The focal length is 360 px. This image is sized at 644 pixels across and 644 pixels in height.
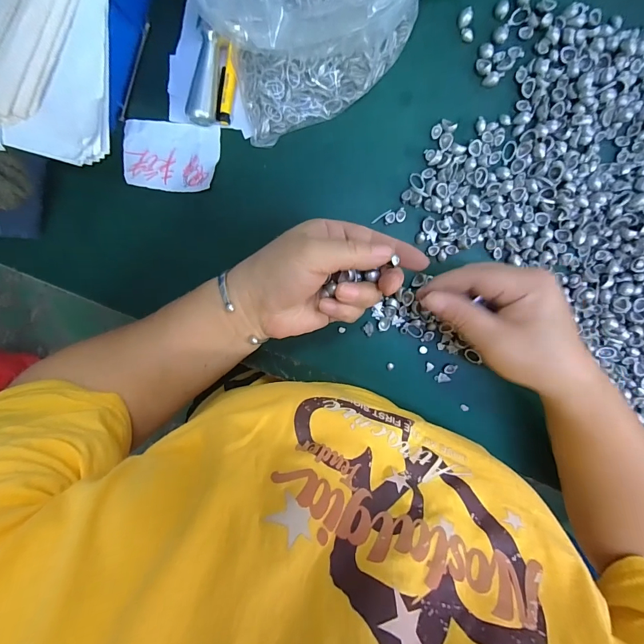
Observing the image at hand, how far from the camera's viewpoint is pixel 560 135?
11.10 inches

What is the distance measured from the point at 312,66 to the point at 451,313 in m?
0.204

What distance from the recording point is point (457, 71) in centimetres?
28.2

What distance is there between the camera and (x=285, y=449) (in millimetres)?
188

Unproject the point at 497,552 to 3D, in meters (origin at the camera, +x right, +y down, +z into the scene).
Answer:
(0.094, 0.123, 0.195)

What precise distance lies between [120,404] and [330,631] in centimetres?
18.2

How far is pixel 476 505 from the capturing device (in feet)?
0.693

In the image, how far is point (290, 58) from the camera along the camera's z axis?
0.262 meters

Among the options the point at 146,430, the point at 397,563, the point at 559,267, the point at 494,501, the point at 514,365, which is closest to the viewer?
the point at 397,563

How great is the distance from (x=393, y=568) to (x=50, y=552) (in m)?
0.133

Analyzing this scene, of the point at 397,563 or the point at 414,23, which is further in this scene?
the point at 414,23

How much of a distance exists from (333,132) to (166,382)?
22.9cm

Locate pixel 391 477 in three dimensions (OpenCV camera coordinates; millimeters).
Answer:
(39, 88, 207)

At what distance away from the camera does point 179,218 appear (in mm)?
307

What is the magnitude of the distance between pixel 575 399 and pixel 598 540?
0.403 ft

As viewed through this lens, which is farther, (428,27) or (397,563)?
(428,27)

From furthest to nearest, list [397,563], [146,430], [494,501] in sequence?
[146,430] > [494,501] > [397,563]

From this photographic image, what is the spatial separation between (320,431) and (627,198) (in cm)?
29.4

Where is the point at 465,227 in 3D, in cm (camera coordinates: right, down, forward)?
(11.6, -7.7, 29.5)

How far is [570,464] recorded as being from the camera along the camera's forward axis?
10.71 inches

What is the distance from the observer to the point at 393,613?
14.7 centimetres

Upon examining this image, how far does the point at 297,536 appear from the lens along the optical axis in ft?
0.499
